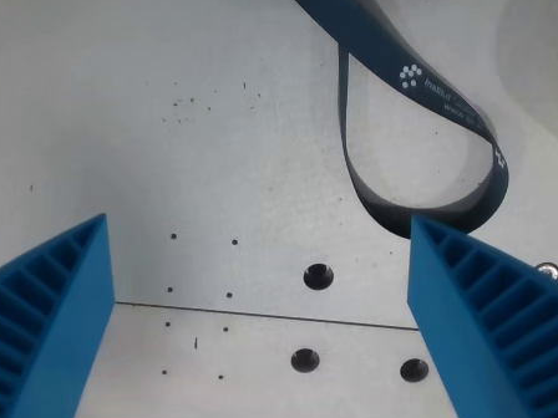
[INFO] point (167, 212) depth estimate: 433 millimeters
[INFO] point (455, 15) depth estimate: 393 millimeters
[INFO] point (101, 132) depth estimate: 412 millimeters
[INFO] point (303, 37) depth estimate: 394 millimeters
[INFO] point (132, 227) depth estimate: 436 millimeters
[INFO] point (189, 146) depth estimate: 417 millimeters
